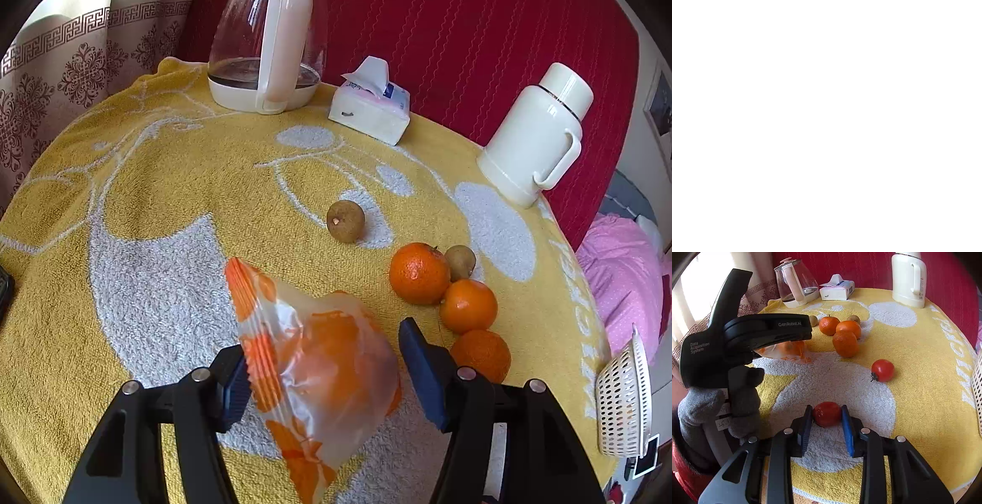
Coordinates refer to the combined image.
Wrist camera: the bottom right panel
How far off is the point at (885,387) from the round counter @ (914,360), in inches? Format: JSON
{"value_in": 3}
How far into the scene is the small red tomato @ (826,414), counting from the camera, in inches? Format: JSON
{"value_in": 4}
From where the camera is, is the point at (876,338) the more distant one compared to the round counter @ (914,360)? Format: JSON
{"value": true}
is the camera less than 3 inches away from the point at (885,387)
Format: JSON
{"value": false}
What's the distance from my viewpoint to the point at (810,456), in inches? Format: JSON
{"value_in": 4}
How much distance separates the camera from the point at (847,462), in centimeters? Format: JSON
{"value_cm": 9}
